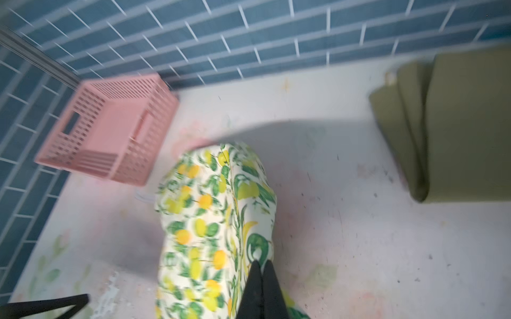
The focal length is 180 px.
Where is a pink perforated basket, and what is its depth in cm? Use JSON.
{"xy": [103, 141], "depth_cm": 54.5}
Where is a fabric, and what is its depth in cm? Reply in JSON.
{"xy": [442, 113], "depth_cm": 23.8}
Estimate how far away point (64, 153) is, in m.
0.524
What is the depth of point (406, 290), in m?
0.226
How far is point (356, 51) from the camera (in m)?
0.378
